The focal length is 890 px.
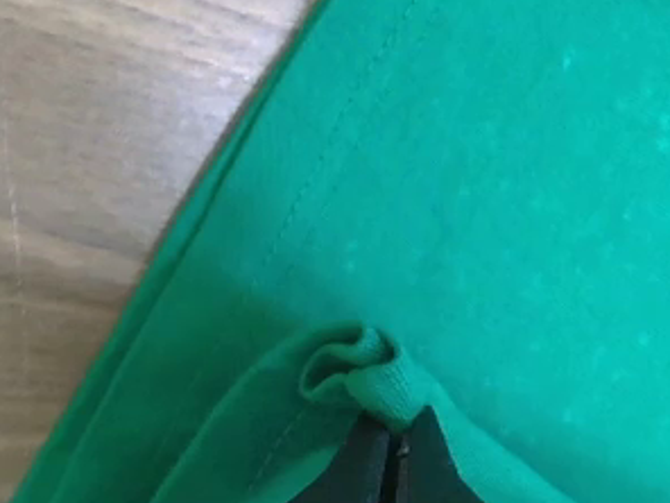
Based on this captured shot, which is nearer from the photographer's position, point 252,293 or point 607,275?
point 252,293

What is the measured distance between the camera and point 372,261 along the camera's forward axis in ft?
0.60

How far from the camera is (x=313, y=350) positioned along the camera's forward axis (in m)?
0.18

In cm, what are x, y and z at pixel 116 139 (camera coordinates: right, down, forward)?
(-3.8, -1.9, 16.2)

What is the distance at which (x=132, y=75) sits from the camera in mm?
161

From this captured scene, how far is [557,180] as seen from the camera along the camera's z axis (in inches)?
7.65

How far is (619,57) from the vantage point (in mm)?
195

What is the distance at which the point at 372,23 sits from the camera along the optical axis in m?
0.17

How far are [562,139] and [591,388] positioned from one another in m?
0.06

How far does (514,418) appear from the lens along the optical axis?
203 millimetres

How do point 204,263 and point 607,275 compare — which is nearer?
point 204,263

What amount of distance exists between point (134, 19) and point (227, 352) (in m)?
0.06

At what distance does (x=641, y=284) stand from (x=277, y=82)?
10.2 centimetres

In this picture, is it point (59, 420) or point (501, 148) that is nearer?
point (59, 420)

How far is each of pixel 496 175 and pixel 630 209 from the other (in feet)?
0.13

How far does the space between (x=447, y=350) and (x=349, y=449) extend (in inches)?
3.06

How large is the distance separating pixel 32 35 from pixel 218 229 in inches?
1.76

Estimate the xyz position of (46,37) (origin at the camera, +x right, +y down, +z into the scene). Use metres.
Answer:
(-0.047, -0.035, 0.155)

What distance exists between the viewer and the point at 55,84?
0.515ft

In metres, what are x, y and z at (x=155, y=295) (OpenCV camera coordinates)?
(-0.033, 0.008, 0.169)

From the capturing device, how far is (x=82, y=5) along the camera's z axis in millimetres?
156
